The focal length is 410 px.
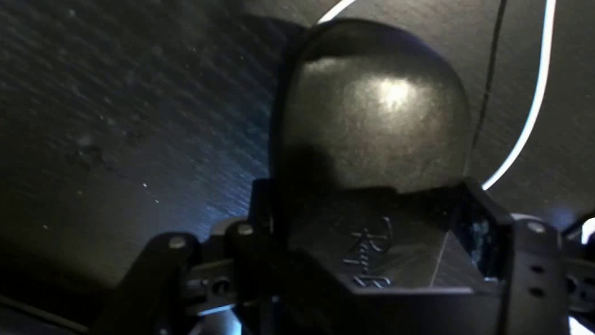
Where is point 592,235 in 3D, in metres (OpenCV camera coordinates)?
(0.083, 0.019, 0.118)

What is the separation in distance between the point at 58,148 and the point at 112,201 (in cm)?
4.0

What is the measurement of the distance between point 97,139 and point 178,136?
0.04 m

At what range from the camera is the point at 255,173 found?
0.24m

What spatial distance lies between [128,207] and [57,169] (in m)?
0.04

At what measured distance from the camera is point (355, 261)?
0.16m

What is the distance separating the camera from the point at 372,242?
0.506ft

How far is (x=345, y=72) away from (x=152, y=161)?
0.13m

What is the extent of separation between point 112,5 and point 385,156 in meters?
0.14

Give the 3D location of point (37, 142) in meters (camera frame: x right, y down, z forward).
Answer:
(-0.134, -0.013, 0.211)

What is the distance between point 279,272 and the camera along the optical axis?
94mm

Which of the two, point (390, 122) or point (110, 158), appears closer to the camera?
point (390, 122)

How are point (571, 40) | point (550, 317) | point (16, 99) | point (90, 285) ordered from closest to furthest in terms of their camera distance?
point (550, 317) < point (16, 99) < point (571, 40) < point (90, 285)

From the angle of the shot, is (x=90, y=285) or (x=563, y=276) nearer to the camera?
(x=563, y=276)

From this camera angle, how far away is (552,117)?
243mm

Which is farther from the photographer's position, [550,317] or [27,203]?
[27,203]

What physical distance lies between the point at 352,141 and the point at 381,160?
13 millimetres

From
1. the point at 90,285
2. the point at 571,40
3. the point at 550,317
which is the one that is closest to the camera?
the point at 550,317

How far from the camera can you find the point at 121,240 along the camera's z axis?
0.25 meters

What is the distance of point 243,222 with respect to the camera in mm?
123

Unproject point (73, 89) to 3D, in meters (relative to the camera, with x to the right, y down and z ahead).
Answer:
(-0.110, -0.038, 0.200)

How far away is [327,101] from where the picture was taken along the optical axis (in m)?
0.14

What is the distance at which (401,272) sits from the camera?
161 millimetres
